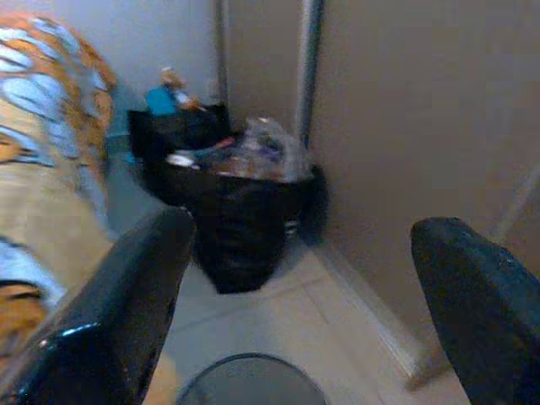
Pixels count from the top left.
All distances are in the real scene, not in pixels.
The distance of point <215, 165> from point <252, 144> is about 0.13 metres.
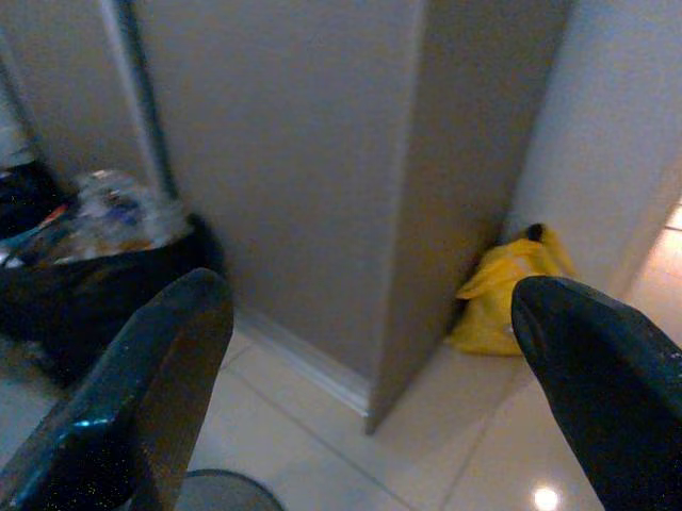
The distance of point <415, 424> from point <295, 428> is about 0.25 metres.
